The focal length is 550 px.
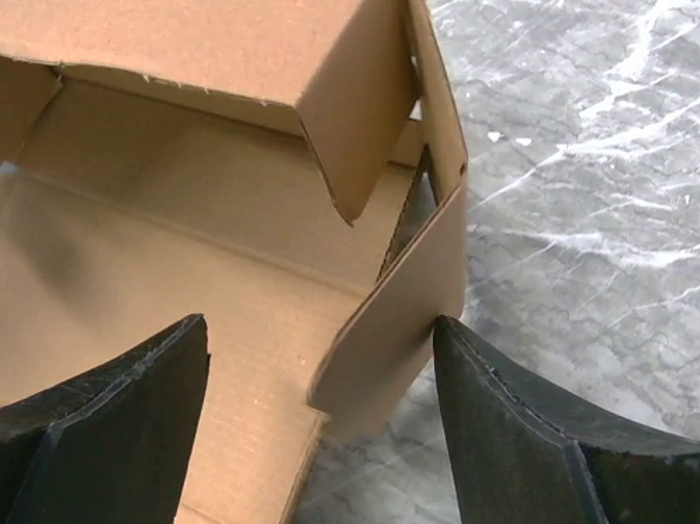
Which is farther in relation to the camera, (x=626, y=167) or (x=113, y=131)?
(x=113, y=131)

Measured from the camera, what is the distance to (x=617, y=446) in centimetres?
6.4

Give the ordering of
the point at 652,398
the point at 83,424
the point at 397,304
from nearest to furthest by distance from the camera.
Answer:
the point at 83,424 < the point at 397,304 < the point at 652,398

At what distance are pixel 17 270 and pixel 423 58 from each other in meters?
0.198

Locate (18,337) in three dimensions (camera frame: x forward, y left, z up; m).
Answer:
(0.226, 0.138, -0.032)

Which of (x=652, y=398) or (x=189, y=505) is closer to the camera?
(x=652, y=398)

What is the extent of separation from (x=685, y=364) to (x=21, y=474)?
7.07 inches

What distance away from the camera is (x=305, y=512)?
0.186m

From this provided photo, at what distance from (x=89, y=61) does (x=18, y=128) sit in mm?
155

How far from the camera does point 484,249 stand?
19.4cm

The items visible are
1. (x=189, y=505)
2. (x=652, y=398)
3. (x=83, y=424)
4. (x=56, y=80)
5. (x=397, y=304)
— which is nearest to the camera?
(x=83, y=424)

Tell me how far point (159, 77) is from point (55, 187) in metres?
0.158

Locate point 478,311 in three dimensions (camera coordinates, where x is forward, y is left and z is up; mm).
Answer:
(189, -44, -17)

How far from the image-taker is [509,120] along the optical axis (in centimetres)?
20.2

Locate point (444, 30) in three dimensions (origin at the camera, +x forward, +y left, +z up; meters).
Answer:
(0.216, -0.037, 0.091)

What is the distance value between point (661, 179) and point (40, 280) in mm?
242

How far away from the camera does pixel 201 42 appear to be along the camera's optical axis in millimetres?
111

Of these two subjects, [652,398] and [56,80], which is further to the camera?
[56,80]

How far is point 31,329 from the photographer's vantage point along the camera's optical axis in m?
0.225

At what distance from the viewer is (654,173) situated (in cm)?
18.8

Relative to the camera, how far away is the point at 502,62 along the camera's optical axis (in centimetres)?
20.8

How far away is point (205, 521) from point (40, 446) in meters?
0.142

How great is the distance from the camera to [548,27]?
0.207 m
